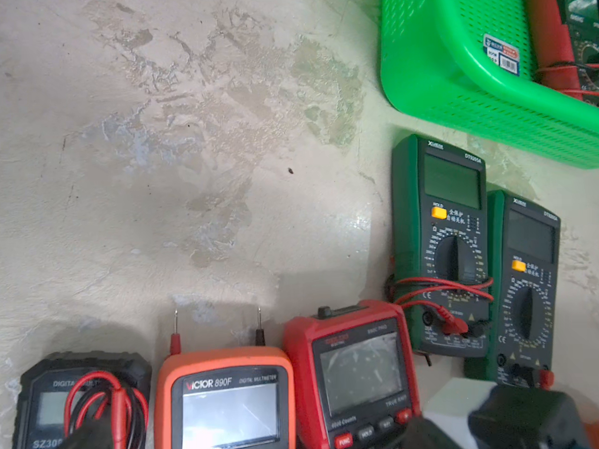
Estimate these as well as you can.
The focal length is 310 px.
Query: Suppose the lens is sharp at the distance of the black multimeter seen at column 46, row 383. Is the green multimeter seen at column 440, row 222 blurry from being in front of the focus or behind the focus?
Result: behind the focus
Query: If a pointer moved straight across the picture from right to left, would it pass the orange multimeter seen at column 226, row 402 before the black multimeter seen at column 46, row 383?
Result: yes
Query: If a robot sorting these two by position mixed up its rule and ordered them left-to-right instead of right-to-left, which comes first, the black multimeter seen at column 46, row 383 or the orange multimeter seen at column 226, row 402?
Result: the black multimeter
